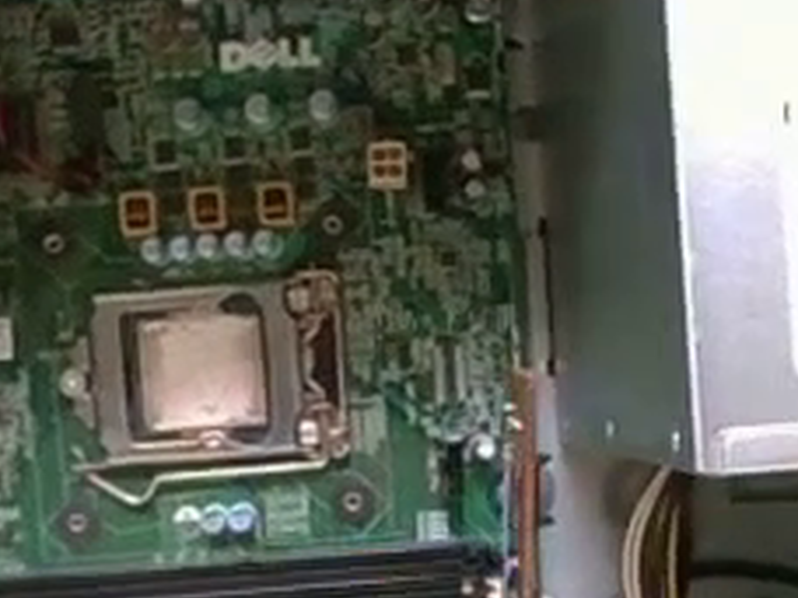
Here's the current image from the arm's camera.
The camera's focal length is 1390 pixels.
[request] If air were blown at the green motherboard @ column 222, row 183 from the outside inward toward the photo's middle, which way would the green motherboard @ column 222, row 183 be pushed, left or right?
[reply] right
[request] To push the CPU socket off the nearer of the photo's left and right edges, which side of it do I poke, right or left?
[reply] right
